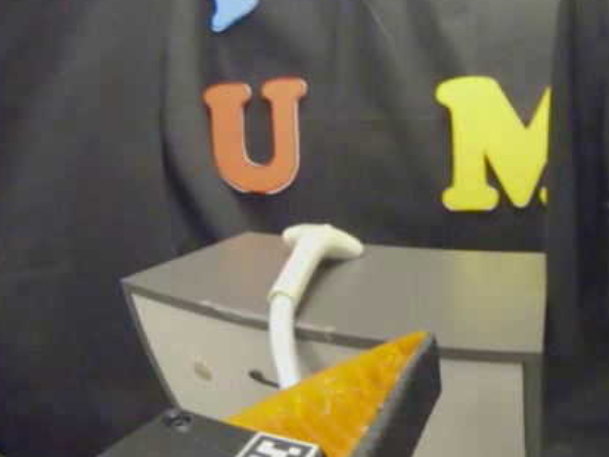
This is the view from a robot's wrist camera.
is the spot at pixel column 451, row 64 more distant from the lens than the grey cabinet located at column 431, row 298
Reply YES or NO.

YES.

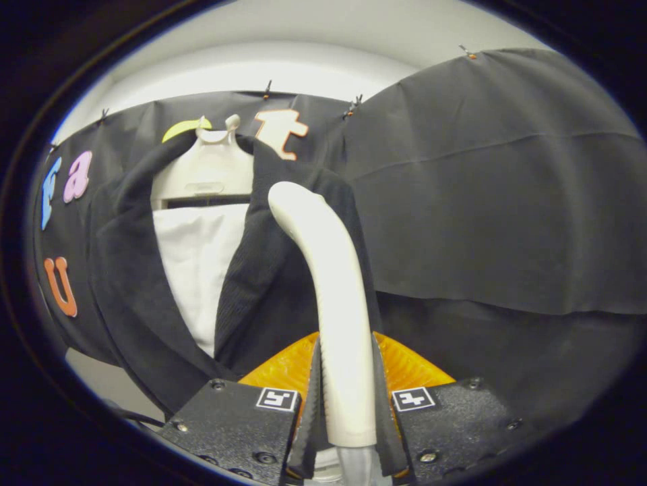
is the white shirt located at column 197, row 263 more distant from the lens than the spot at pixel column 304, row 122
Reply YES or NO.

NO.

